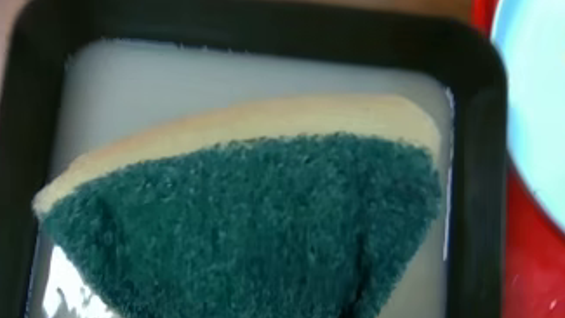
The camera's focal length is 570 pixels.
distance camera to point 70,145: 9.5 inches
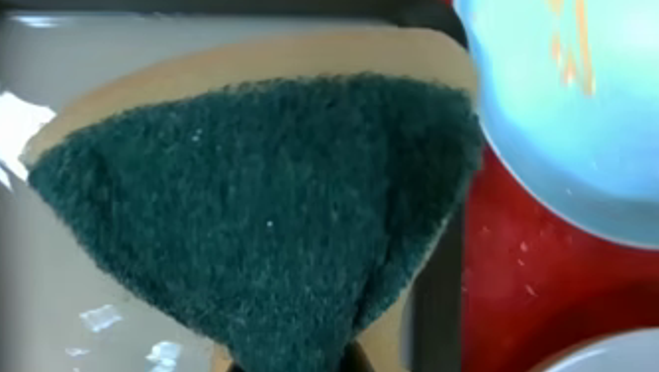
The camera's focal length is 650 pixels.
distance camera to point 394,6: 9.3 inches
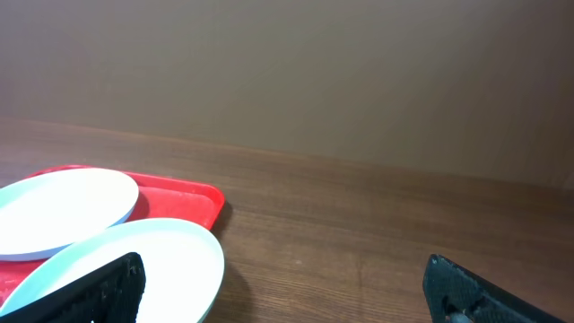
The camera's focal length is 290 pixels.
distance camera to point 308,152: 24.4 inches
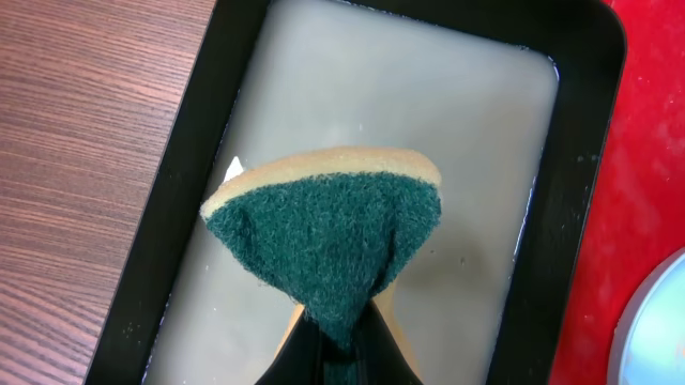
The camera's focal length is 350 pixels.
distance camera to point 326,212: 2.9 inches
